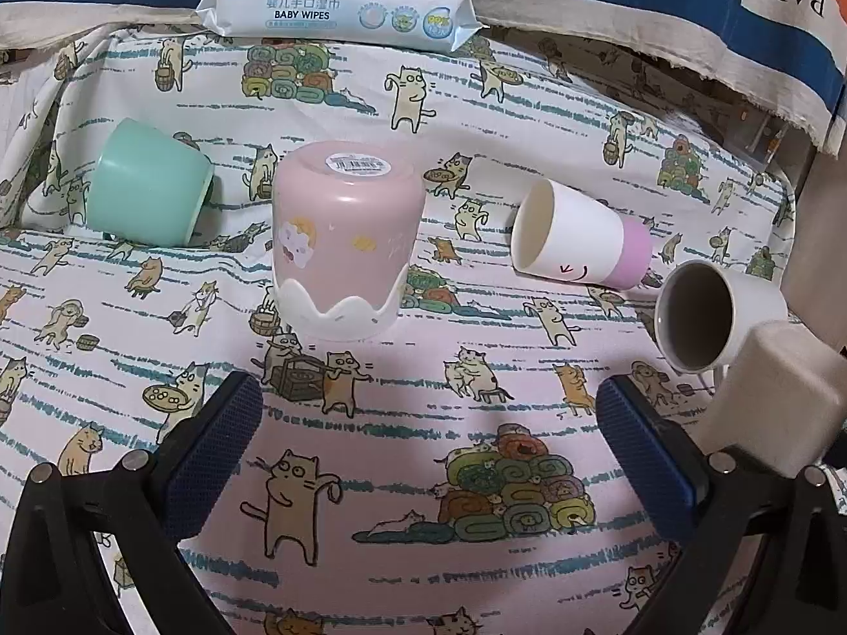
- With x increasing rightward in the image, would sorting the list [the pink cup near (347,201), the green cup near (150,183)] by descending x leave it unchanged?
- yes
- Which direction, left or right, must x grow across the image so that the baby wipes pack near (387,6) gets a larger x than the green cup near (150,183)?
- right
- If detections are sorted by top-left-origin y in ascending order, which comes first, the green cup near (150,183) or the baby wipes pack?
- the baby wipes pack
